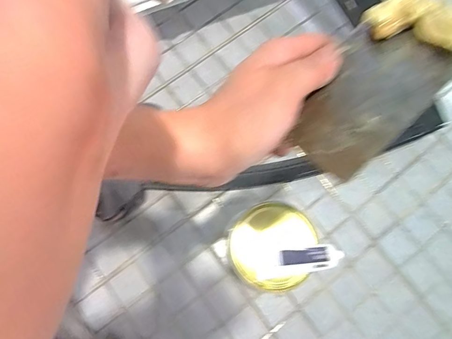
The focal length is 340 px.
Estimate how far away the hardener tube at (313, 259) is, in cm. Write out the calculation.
Opposite edges: (273, 265), (344, 255)
Physical size ≈ 11.9 cm
Size in the image = sqrt((344 - 273)^2 + (265 - 255)^2) = 72 px
Distance = focal length * physical size / size in the image = 340 * 11.9 / 72 = 56.2 cm
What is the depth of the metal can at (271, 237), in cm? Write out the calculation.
Opposite edges: (227, 242), (319, 242)
Physical size ≈ 18.1 cm
Size in the image = 319 - 227 = 92 px
Distance = focal length * physical size / size in the image = 340 * 18.1 / 92 = 66.9 cm
